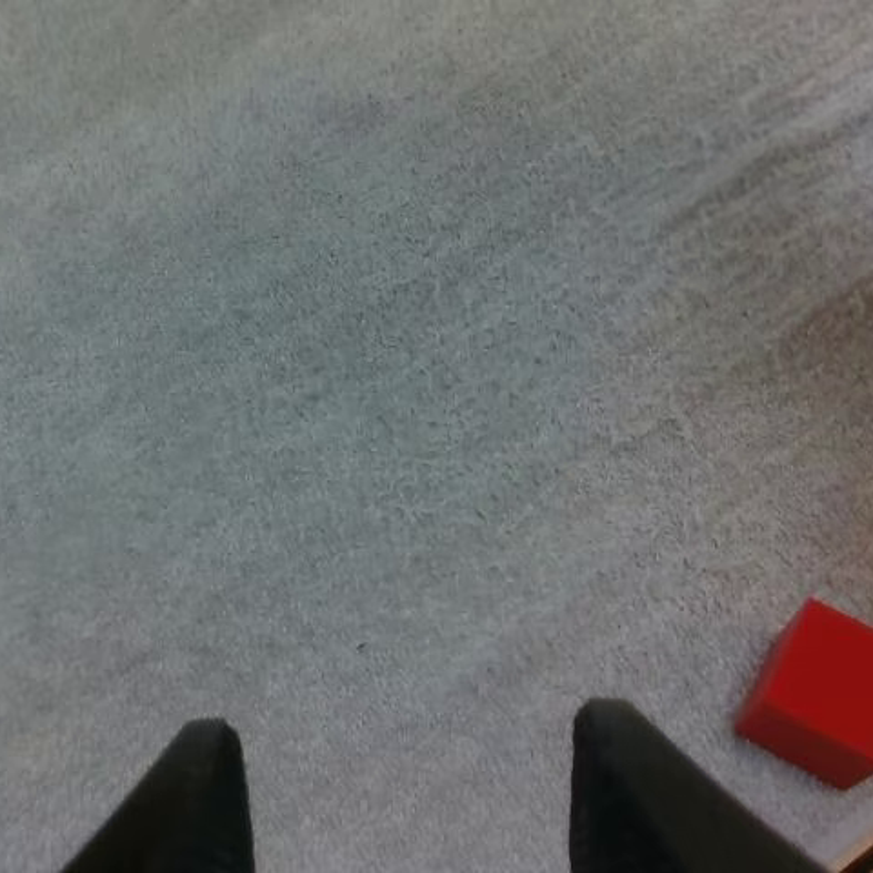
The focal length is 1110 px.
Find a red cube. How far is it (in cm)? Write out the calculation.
Location: (828, 692)
Edges: (797, 766), (867, 626)
Apparent size = √((867 - 797)² + (766 - 626)²) = 157 px
True size ≈ 5.2 cm
Distance = focal length · true size / apparent size = 1110 · 5.2 / 157 = 36.8 cm
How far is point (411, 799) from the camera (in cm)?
37.2
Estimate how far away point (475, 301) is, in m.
0.45
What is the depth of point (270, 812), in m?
0.37
